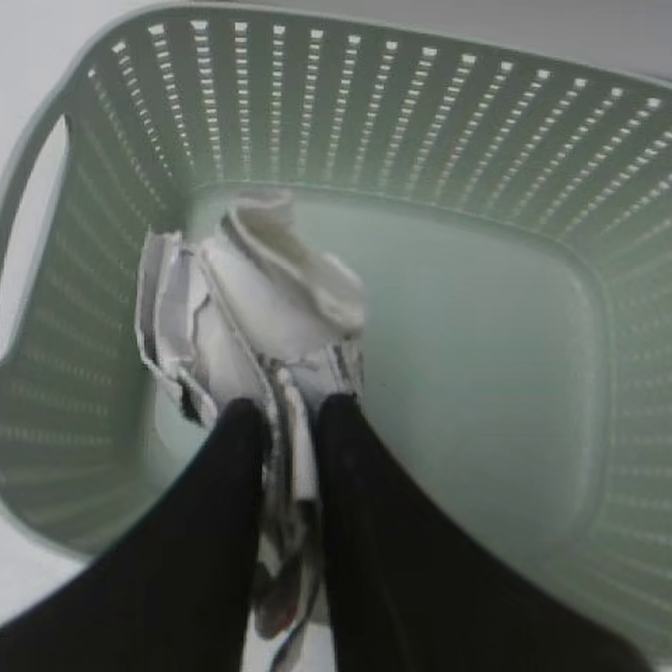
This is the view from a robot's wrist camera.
Project the fingertip-to-pale green woven basket located at (x=521, y=156) vector onto the approach axis: how long is it? Answer in a sentence. Along where the gripper points, the separation between its tips and the pale green woven basket located at (x=521, y=156) is 12.0 cm.
Does the pale green woven basket located at (x=521, y=156) lie on the left-hand or right-hand side of the gripper? Answer in a sentence. With respect to the fingers, the pale green woven basket located at (x=521, y=156) is located on the right.
In this wrist-cam shot, should you move up or down to point straight at the pale green woven basket located at (x=521, y=156)? Answer in a sentence. To line up on the pale green woven basket located at (x=521, y=156), the camera view shows the gripper should go up.
